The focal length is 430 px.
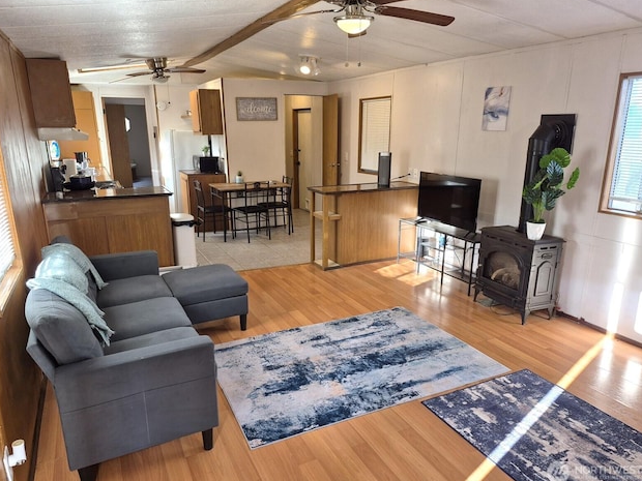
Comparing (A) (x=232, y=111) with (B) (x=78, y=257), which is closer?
(B) (x=78, y=257)

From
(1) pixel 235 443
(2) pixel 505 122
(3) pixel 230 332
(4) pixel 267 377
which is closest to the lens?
(1) pixel 235 443

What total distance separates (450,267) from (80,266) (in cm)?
395

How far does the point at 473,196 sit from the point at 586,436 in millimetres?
2566

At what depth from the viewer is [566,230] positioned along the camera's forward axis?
382 centimetres

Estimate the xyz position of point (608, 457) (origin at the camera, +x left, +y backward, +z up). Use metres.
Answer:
(-1.50, -2.23, -1.14)

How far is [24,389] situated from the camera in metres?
2.37

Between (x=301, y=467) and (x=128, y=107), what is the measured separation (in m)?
11.9

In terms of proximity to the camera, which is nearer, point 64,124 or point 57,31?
point 57,31

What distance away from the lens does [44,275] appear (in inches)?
96.7

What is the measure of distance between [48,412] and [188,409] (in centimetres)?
111

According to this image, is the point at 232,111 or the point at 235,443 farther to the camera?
the point at 232,111

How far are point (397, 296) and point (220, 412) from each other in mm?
2349

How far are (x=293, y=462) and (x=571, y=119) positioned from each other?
3.49m

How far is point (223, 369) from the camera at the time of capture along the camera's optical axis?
3.03 m

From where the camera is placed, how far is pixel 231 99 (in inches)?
271

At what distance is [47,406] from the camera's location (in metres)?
2.68

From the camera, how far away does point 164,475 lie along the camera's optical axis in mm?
2132

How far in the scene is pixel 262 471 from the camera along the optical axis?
2149 mm

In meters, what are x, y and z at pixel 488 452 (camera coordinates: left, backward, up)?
(-0.89, -2.26, -1.13)

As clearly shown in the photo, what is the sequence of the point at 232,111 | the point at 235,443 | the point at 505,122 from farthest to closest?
the point at 232,111
the point at 505,122
the point at 235,443

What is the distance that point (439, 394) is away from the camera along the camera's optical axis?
2.76 m

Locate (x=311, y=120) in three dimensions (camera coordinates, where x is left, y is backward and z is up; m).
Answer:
(0.18, -8.07, 2.27)
